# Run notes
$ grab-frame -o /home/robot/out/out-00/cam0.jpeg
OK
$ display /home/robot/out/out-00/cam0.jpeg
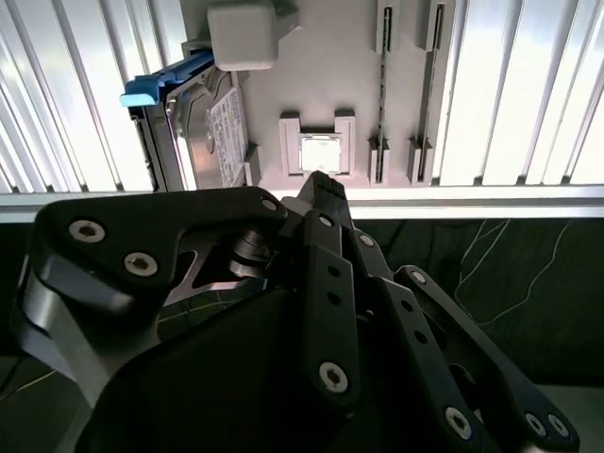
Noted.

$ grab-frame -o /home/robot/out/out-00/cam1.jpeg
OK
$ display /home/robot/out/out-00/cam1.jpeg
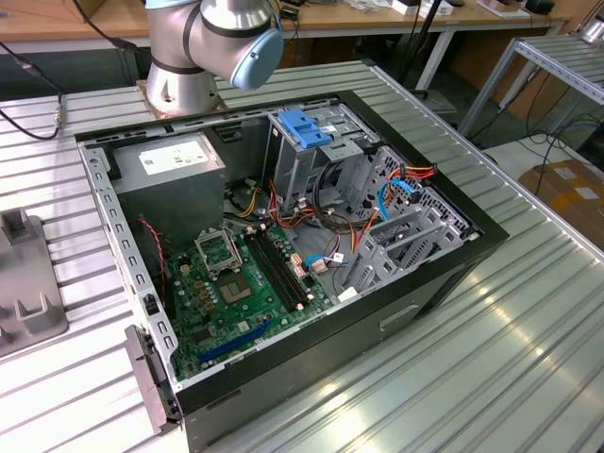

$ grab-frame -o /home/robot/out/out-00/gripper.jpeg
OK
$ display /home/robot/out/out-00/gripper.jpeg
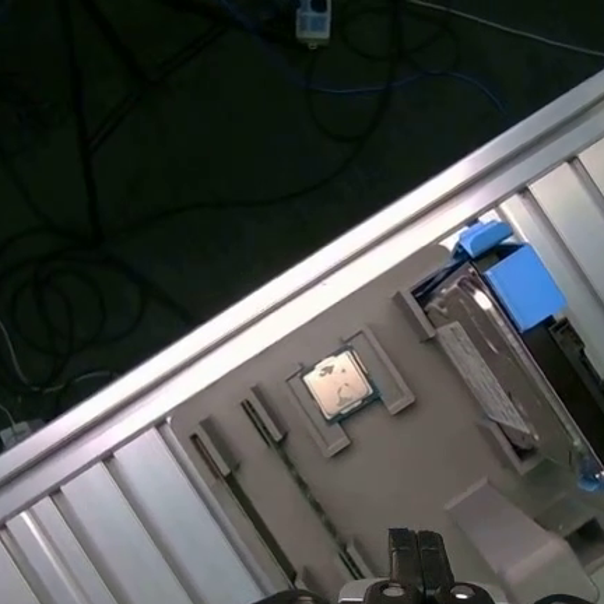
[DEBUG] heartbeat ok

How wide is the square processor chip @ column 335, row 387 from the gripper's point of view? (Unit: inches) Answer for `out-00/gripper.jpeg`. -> It measures about 1.4 inches.
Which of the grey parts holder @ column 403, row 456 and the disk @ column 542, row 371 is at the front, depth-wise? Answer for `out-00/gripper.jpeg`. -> The nearer one is the disk.
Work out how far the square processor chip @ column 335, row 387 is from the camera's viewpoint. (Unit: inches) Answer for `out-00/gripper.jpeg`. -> It's roughly 13.0 inches from the lens.
